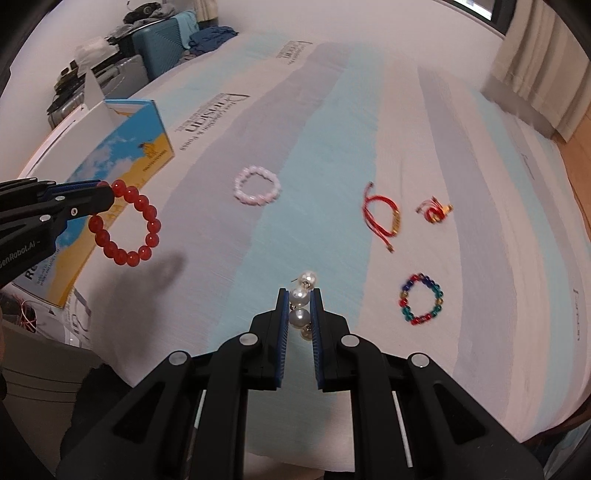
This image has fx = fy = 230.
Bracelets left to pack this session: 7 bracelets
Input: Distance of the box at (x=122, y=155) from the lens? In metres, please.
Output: around 0.236 m
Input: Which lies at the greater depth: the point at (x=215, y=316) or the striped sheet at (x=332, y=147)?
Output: the striped sheet at (x=332, y=147)
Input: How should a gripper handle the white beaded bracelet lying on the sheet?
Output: Grip it gently and lift slowly
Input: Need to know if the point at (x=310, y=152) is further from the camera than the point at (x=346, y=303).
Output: yep
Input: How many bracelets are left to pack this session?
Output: 7 bracelets
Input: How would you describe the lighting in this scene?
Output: The scene is evenly and brightly lit, with only soft shadows.
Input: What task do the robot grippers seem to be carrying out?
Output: Picking up and sorting bracelets
